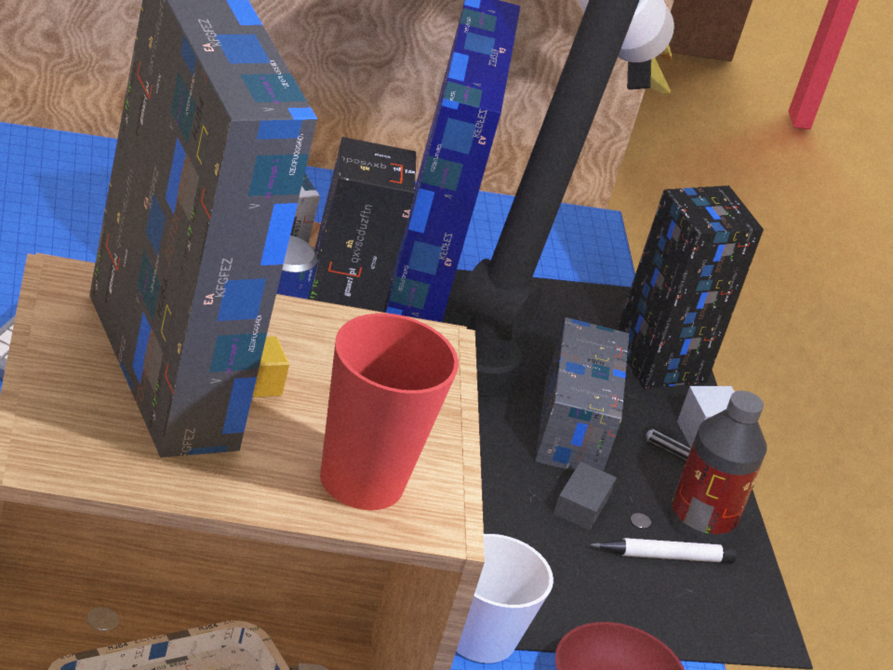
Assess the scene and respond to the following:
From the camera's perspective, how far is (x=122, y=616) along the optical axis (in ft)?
6.779

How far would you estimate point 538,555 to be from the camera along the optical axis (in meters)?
2.137

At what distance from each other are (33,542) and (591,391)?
0.554 m

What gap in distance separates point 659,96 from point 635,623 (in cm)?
243.2

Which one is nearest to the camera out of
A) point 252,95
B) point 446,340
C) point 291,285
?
point 252,95

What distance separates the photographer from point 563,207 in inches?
106.64

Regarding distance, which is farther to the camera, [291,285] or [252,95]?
[291,285]

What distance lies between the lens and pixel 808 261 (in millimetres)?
4229

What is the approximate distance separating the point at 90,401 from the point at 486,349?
0.690 meters

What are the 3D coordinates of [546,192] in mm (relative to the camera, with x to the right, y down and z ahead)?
(90, -129, 2317)

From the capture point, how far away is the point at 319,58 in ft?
8.799

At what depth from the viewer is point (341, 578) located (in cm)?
208.4

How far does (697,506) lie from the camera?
229.6 cm

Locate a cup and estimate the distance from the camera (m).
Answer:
(504, 599), 2.166 m

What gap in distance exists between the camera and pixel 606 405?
7.635ft

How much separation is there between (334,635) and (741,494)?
0.412 meters

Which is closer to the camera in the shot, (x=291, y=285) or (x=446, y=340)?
(x=446, y=340)

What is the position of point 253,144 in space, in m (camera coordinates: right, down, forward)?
(-0.120, -0.118, 1.594)
